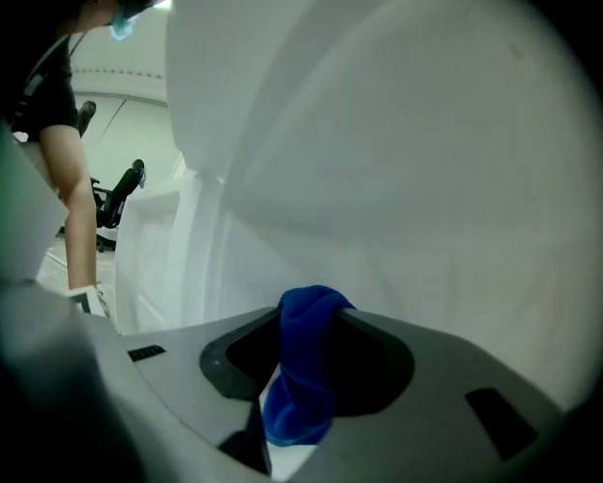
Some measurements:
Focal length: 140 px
Q: How far away does point (201,291) sit from the point where this was shot? In inches, please. Answer in a sentence.
A: It's 4.0 in away.
Q: What is the distance between the camera and point (242,273)? In inches, please. Answer in a sentence.
A: It's about 4.4 in away.
Q: What's the z-distance of point (202,162) from the camera? In inches, please. Answer in a sentence.
A: I'd estimate 4.0 in.
Q: For the log: distance between point (202,162) and point (334,301)? In inches, please. Tell me briefly.
A: Best guess: 6.2 in.
Q: Depth estimate for point (334,301), please. In inches, please. Answer in a sentence.
A: That's 4.1 in.
